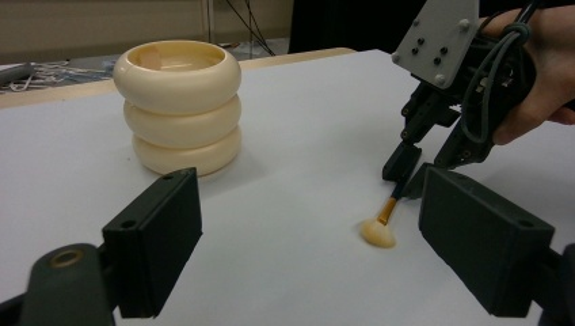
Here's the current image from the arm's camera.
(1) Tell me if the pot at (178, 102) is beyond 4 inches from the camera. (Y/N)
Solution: Y
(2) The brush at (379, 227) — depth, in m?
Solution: about 0.234 metres
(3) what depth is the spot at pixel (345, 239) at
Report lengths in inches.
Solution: about 9.1 inches
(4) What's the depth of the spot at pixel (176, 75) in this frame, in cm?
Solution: about 21.6 centimetres
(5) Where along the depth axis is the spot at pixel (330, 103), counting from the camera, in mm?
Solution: about 427 millimetres
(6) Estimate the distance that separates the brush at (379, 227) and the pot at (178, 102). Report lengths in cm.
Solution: about 18.2 centimetres
